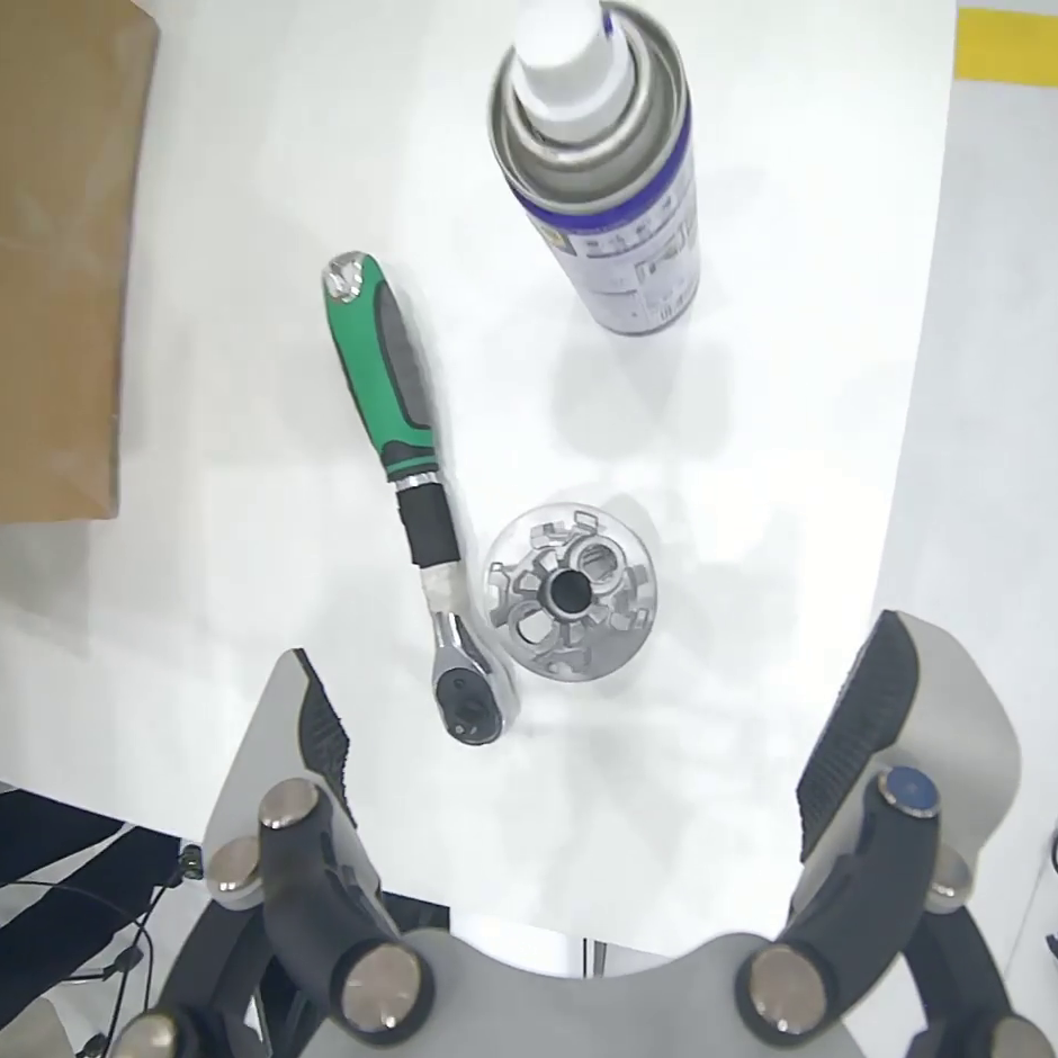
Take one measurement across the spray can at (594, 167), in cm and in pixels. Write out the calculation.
Actual size ≈ 4.3 cm
Edge pixels: (502, 173), (692, 161)
Size in the image = √((692 − 502)² + (173 − 161)²) = 190 px
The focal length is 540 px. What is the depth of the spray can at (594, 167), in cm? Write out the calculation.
Depth = focal length × actual size ÷ size in the image = 540 × 4.3 ÷ 190 = 12.2 cm
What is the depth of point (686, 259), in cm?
16.3
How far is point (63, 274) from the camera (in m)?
0.223
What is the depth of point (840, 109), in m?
0.179
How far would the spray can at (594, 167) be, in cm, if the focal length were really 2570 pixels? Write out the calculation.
Depth = focal length × actual size ÷ size in the image = 2570 × 4.3 ÷ 190 = 58.2 cm
